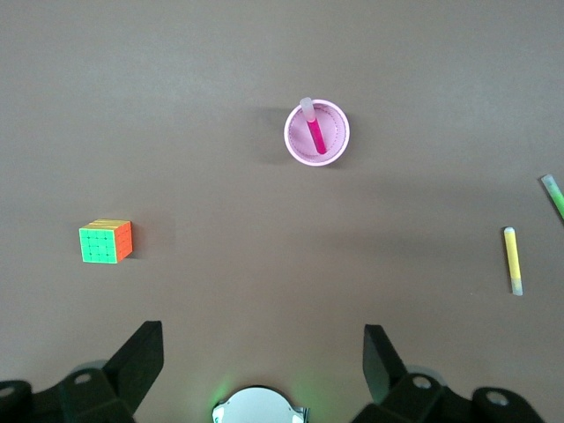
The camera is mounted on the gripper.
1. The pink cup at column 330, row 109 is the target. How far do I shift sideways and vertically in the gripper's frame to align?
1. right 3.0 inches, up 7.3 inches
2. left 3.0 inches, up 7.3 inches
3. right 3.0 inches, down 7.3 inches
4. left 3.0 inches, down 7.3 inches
1. right 3.0 inches, up 7.3 inches
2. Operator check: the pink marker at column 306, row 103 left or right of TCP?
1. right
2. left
1. right
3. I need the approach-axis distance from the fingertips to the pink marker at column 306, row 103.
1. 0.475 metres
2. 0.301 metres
2. 0.301 metres
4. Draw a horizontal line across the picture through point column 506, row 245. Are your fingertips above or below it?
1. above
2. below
2. below
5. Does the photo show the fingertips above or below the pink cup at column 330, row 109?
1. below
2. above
1. below
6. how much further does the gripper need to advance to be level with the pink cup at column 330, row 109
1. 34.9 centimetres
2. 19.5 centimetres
1. 34.9 centimetres
